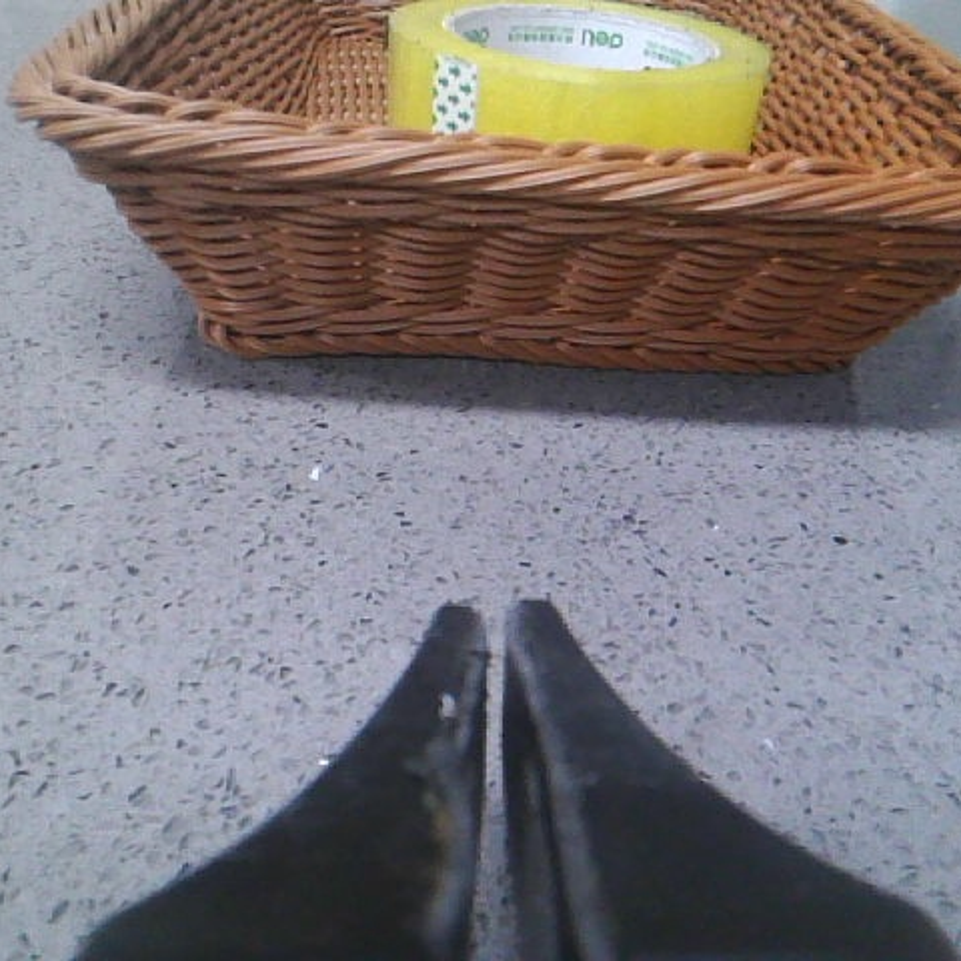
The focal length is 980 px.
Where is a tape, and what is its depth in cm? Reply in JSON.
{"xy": [577, 73], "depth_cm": 25.4}
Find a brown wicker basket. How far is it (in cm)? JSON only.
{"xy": [553, 261], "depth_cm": 22.4}
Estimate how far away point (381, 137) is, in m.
0.20
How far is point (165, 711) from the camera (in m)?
0.16
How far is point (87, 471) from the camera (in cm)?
21.2
